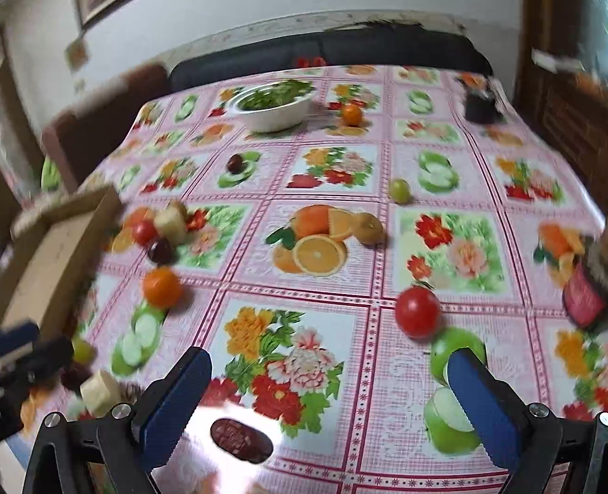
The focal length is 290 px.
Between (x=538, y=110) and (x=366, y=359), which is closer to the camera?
(x=366, y=359)

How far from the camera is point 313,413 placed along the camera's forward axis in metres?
0.15

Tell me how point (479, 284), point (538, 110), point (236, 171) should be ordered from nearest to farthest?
point (479, 284)
point (236, 171)
point (538, 110)

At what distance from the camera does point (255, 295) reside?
0.22m

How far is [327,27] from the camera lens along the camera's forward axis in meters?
1.33

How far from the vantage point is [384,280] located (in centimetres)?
21.4

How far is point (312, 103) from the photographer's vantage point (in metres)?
0.50

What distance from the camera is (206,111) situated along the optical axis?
55.0 centimetres

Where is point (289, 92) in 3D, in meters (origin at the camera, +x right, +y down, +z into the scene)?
(-0.027, -0.245, 0.410)

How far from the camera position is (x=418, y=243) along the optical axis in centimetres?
23.5

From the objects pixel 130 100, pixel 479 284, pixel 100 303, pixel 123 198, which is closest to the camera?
pixel 479 284

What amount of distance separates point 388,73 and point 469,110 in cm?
20.3

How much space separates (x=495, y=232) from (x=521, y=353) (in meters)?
0.12

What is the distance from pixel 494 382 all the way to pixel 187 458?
0.17m

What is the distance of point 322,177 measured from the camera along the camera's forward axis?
1.073 feet

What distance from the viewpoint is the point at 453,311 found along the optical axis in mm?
183

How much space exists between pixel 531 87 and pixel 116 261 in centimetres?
173.5

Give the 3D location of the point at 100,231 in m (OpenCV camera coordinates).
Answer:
(-0.278, -0.027, 0.320)

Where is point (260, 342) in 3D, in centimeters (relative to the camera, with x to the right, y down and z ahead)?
(-3.1, 6.6, 19.2)

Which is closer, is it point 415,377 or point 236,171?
point 415,377

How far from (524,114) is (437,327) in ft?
5.31

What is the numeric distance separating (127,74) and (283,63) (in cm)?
101.7

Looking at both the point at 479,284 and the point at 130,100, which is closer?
the point at 479,284
